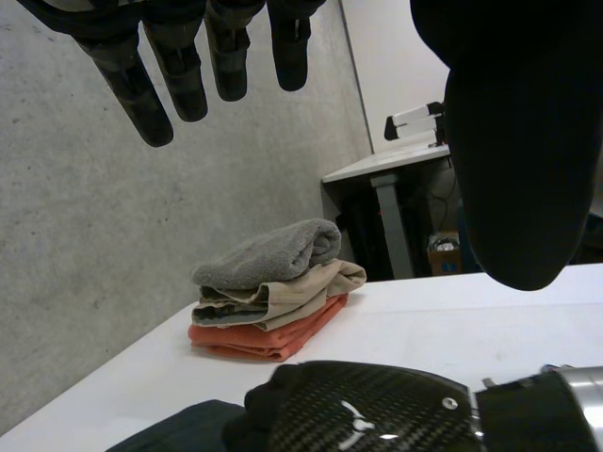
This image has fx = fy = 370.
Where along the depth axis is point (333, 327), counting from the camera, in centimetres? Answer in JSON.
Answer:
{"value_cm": 57.0}
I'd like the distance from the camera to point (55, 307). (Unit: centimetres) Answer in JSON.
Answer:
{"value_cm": 61.4}
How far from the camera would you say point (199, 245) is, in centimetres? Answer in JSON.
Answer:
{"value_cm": 94.9}
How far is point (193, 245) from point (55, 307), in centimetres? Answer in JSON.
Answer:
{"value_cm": 35.9}
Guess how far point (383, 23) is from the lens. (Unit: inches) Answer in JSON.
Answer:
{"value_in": 92.0}
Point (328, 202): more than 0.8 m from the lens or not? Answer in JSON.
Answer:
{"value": true}
